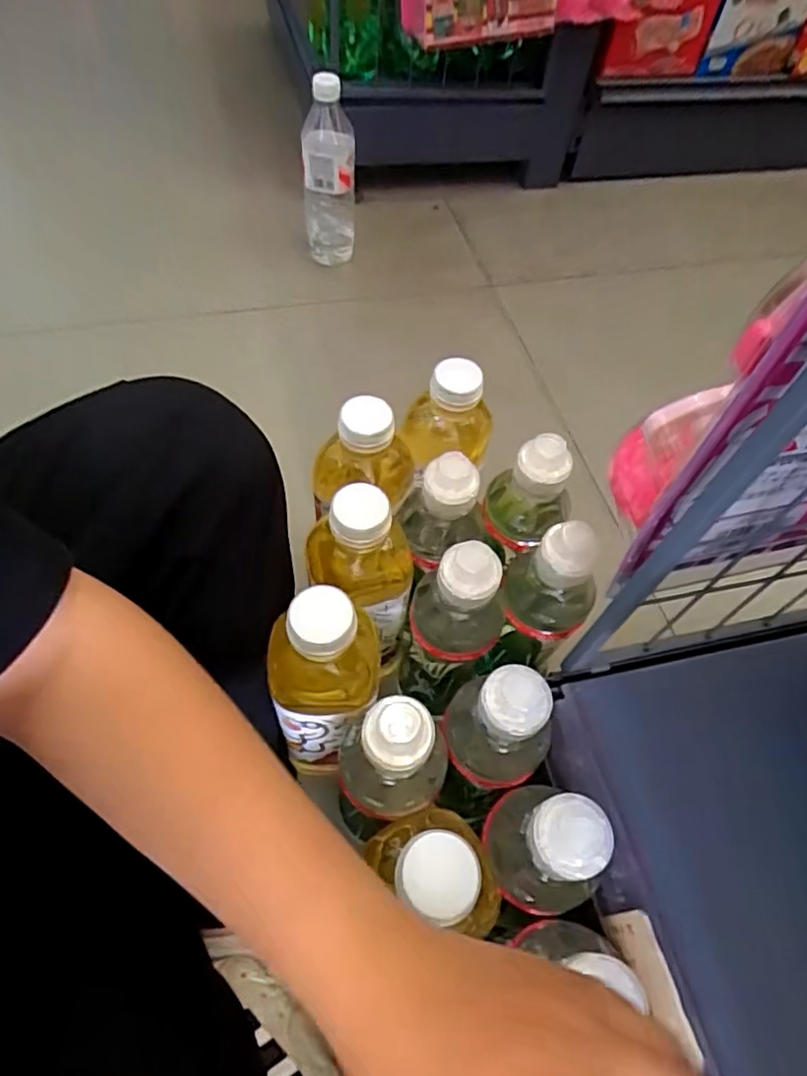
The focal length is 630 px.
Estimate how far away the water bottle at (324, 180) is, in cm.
84.4
